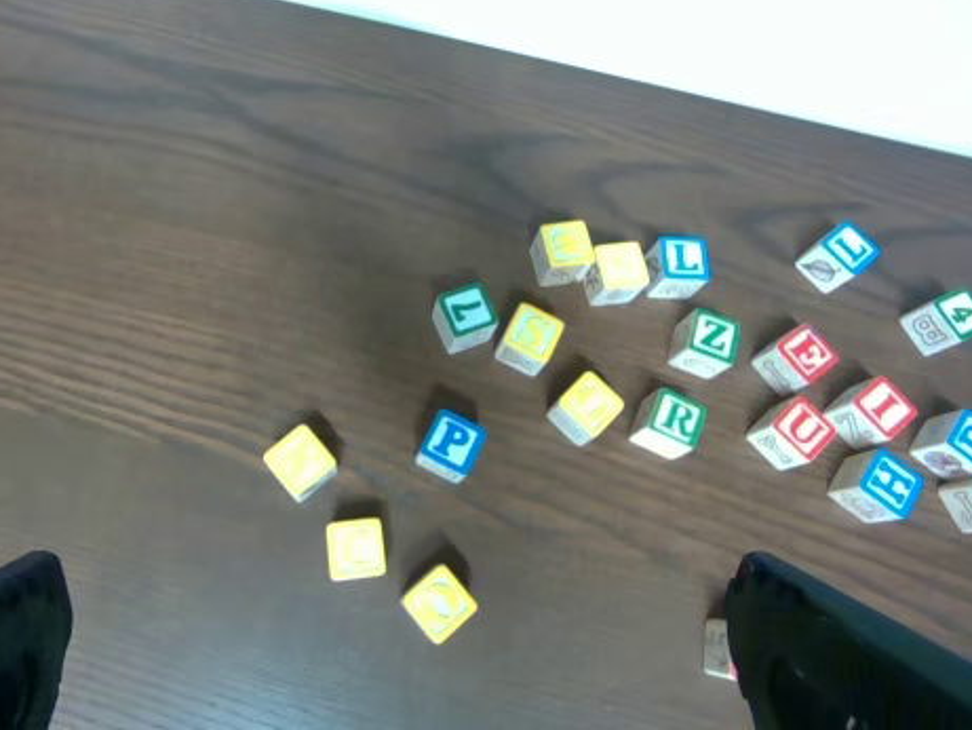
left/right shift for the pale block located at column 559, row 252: 10.6 cm to the right
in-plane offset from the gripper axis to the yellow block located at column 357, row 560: 1.9 cm to the left, 19.1 cm down
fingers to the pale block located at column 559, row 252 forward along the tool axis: 34.9 cm
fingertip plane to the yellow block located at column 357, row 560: 21.0 cm
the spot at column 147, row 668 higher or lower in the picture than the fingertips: lower
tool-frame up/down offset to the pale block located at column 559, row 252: 6.3 cm down
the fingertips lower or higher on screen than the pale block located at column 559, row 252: lower
